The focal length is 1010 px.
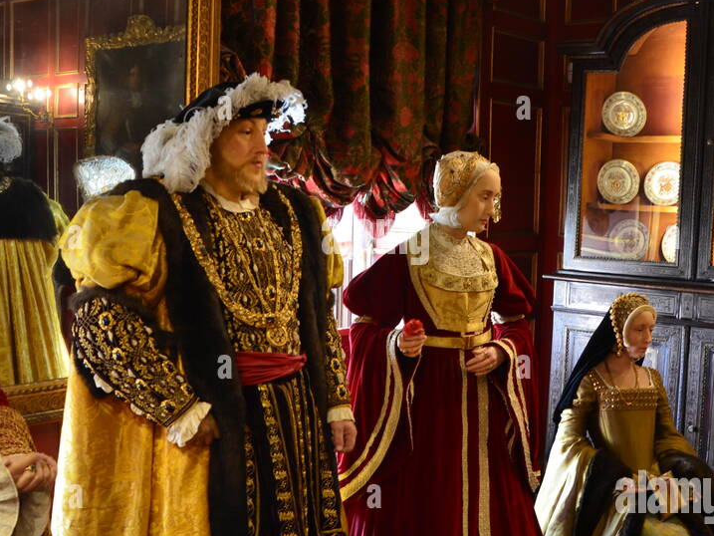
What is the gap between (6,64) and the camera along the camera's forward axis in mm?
2707

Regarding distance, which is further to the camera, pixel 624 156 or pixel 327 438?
pixel 624 156

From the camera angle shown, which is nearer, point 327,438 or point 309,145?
point 327,438

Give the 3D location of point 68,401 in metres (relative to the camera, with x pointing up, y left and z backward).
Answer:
(-0.29, 0.63, -2.21)

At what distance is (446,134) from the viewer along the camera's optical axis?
4.47 m

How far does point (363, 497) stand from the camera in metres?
2.84

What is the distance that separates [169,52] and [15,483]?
1.74 metres

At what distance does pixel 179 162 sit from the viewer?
88.0 inches

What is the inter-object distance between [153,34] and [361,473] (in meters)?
1.47

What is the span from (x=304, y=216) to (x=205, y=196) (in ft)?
0.96

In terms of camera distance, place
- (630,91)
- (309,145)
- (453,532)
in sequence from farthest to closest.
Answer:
(630,91)
(309,145)
(453,532)

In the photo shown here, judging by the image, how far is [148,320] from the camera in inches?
84.6

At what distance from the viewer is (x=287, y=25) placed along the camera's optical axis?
3599 millimetres

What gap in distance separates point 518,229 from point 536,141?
490 mm

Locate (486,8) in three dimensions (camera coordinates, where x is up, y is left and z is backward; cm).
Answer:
(122, -61, -478)

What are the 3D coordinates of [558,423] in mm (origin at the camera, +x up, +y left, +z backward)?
(-490, -633, -3172)

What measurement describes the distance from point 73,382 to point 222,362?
12.9 inches

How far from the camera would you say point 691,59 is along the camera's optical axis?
4.56m

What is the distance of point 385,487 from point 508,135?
8.97 ft

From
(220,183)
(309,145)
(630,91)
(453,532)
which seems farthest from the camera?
(630,91)

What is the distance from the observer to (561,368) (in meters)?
4.89

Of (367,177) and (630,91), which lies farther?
(630,91)

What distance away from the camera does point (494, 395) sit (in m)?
2.93
